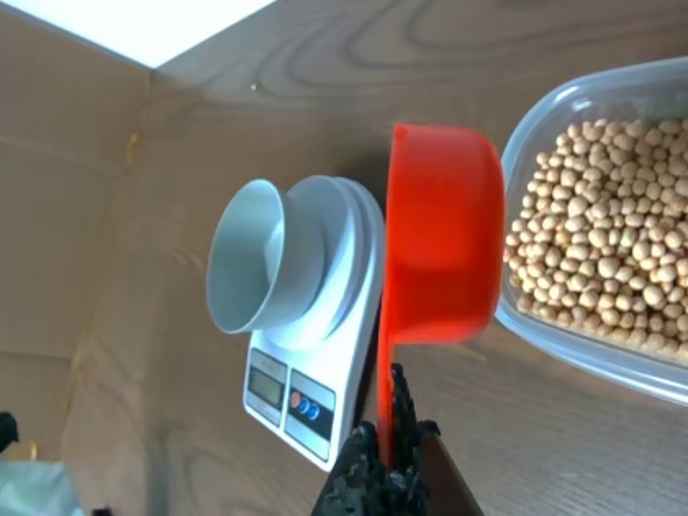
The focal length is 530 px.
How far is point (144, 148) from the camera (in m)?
0.989
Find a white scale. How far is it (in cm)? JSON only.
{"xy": [307, 354], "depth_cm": 42.5}
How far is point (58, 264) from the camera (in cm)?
100.6
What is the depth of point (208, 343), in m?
0.620
